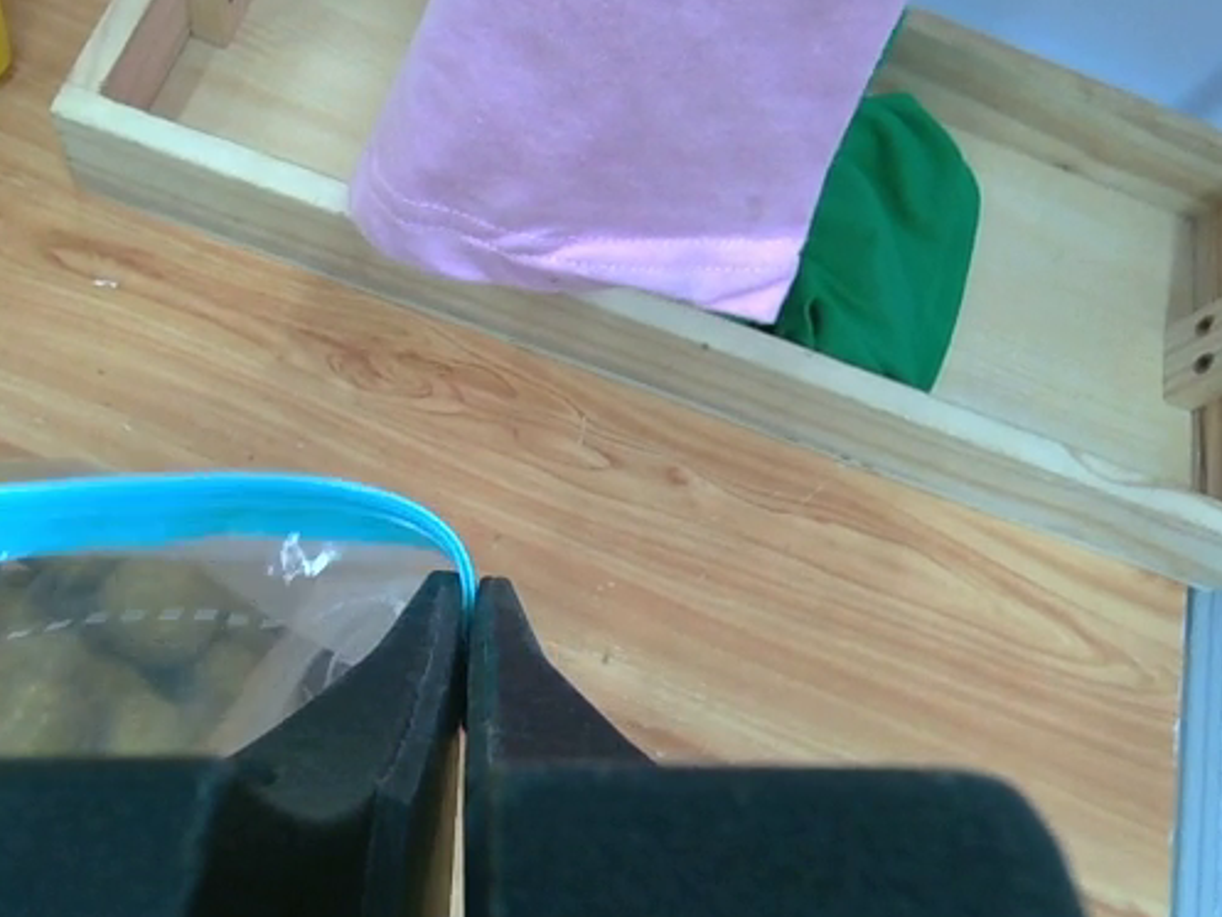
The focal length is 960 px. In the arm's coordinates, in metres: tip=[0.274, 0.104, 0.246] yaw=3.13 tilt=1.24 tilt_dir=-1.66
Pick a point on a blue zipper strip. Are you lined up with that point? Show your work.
Blue zipper strip: at (134, 512)
Where the gripper would land if lowered straight down: (365, 745)
Error right in the image ≈ -0.055 m
Error up in the image ≈ 0.018 m
Image right, in the arm's axes = (cos(yaw), sin(yaw)) = (cos(3.13), sin(3.13)) = (-1.000, 0.012)
Image up, in the arm's axes = (-sin(yaw), cos(yaw)) = (-0.012, -1.000)
Move = error right × image right + error up × image up = -0.055 × (-1.000, 0.012) + 0.018 × (-0.012, -1.000) = (0.055, -0.019) m
New position = tip + move = (0.274, 0.104) + (0.055, -0.019) = (0.329, 0.085) m
Distance to move = √(0.055² + (-0.019)²) = 0.058 m
Lined up (within 0.02 m)? 0.058 ≥ 0.02, so no
